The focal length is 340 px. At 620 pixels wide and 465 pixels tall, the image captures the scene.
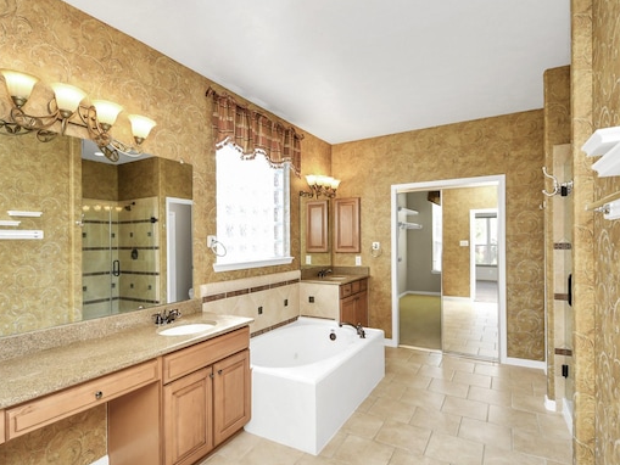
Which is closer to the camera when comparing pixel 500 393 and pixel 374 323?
pixel 500 393

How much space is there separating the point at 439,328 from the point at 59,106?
4.43 meters

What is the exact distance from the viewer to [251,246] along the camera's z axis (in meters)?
3.44

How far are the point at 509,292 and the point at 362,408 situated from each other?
217 centimetres

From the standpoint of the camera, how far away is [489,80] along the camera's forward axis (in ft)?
10.1

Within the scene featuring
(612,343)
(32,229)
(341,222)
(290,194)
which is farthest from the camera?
(341,222)

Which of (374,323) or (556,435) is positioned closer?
(556,435)

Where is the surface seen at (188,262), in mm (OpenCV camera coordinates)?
(-947, 233, 2579)

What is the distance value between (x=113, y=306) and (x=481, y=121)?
4088 mm

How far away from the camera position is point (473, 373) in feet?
11.7

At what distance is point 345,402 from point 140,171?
2247 millimetres

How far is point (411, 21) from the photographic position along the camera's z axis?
87.0 inches

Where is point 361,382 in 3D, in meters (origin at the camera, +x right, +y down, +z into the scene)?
(0.43, 1.28, 2.88)

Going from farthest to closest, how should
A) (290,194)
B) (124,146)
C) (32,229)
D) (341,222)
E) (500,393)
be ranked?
(341,222)
(290,194)
(500,393)
(124,146)
(32,229)

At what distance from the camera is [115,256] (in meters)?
2.10

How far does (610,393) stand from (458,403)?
165 cm

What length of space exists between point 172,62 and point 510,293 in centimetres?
397

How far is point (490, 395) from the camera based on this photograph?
10.1 feet

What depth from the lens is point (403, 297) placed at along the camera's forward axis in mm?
4625

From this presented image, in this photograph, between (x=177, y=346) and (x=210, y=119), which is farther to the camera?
(x=210, y=119)

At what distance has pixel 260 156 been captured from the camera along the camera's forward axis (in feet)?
11.7

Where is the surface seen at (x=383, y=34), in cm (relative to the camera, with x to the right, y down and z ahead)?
(48, -133, 233)

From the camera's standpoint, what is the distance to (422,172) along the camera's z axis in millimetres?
4263
